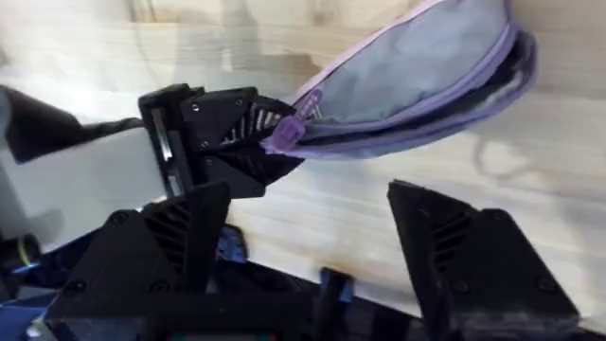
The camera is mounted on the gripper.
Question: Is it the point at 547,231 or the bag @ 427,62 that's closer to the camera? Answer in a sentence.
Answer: Checking the point at 547,231 against the bag @ 427,62, the one with less depth is the bag @ 427,62.

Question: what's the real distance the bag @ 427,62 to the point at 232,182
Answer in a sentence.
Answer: The point at 232,182 lies at a distance from the bag @ 427,62 of about 172 mm.

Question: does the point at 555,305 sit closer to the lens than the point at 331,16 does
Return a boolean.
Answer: true

